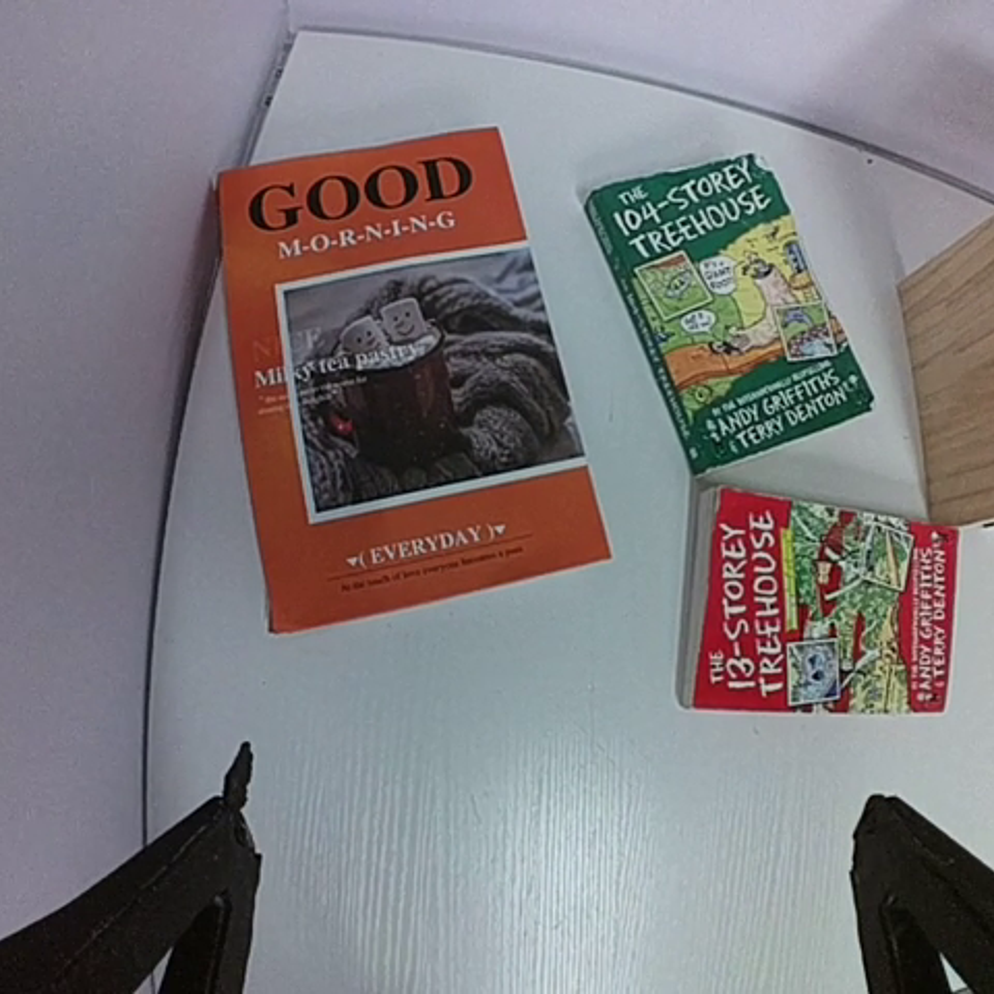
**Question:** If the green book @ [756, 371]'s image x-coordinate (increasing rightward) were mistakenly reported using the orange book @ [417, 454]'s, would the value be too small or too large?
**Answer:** too small

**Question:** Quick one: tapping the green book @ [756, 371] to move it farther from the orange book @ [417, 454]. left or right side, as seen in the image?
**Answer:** left

